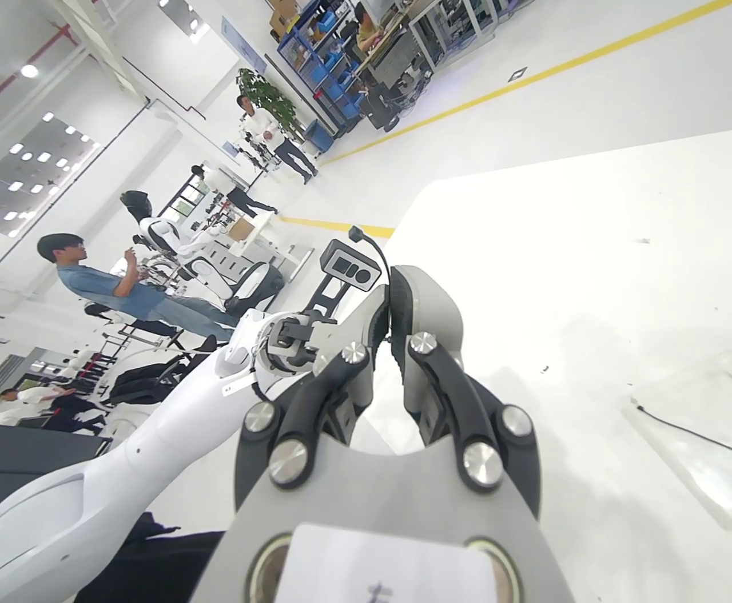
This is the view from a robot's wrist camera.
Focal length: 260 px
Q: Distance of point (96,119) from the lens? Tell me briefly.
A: Roughly 4.34 m.
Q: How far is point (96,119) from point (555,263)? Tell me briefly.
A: Roughly 7.13 m in a straight line.
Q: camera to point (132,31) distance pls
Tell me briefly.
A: Maybe 4.28 m.
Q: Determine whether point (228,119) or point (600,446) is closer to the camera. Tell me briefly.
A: Point (600,446) is closest.
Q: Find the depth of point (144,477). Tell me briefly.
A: Around 0.31 m.
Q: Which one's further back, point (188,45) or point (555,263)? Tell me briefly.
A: Point (188,45) is farther.
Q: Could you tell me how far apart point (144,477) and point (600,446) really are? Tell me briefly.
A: My estimate is 0.52 m.
